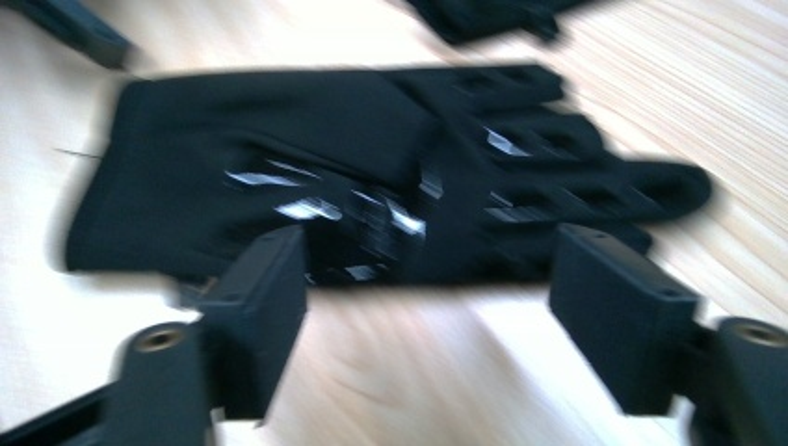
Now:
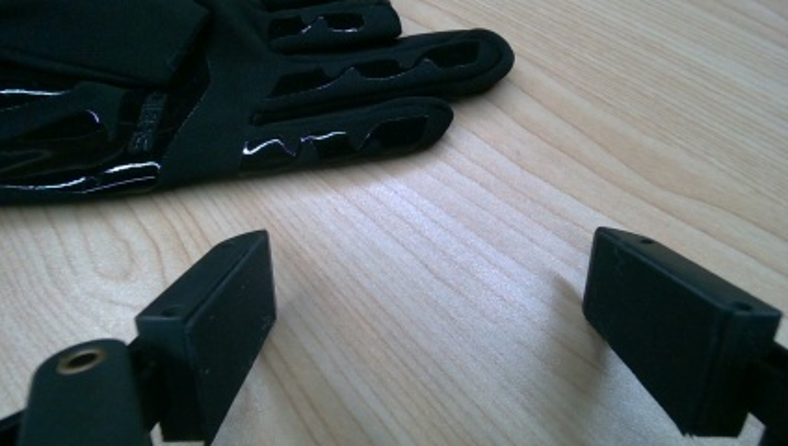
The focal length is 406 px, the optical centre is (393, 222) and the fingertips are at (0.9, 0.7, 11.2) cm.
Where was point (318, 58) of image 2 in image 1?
[532, 175]
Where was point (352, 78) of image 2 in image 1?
[564, 200]
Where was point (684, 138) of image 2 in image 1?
out of view
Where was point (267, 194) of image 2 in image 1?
[478, 301]
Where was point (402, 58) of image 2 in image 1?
[609, 183]
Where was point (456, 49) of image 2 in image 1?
[659, 179]
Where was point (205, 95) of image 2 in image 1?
[437, 203]
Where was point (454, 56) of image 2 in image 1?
[657, 186]
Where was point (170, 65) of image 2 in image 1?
[397, 166]
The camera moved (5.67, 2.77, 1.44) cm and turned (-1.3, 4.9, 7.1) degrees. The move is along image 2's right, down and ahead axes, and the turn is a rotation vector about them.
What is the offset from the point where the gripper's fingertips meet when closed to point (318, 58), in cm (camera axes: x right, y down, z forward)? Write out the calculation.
In image 1: (532, 175)
Lens distortion: small
With the camera's turn undone = (532, 175) rotated by (1.3, -4.9, -7.1) degrees = (487, 153)
Disparity in x = 487 - 318 = 169 px
Pixels from centre = 487 - 393 = 94 px
Depth = (focal length * move right - pixels from centre * move ahead) / disparity = (406 * 5.67 - 94 * 1.44) / 169 = (2302.02 - 135.36) / 169 = 2166.66 / 169 = 12.8 cm
Right of the camera = (x - centre x) * depth / focal length = (318 - 393) * 12.8 / 406 = -2.4 cm
Down from the camera = (y - centre y) * depth / focal length = (58 - 222) * 12.8 / 406 = -5.2 cm
Offset = (right, down, depth) - fingertips = (-2.4, -5.2, 12.8) - (0.9, 0.7, 11.2) = (-3.3, -5.9, 1.6) cm
Between the fingers? no
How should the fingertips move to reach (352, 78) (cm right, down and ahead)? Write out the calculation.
In image 1: (564, 200)
Lens distortion: small
With the camera's turn undone = (564, 200) rotated by (1.3, -4.9, -7.1) degrees = (520, 173)
Disparity in x = 520 - 352 = 168 px
Pixels from centre = 520 - 393 = 127 px
Depth = (focal length * move right - pixels from centre * move ahead) / disparity = (406 * 5.67 - 127 * 1.44) / 168 = (2302.02 - 182.88) / 168 = 2119.14 / 168 = 12.6 cm
Right of the camera = (x - centre x) * depth / focal length = (352 - 393) * 12.6 / 406 = -1.3 cm
Down from the camera = (y - centre y) * depth / focal length = (78 - 222) * 12.6 / 406 = -4.5 cm
Offset = (right, down, depth) - fingertips = (-1.3, -4.5, 12.6) - (0.9, 0.7, 11.2) = (-2.2, -5.2, 1.4) cm
Between the fingers? no
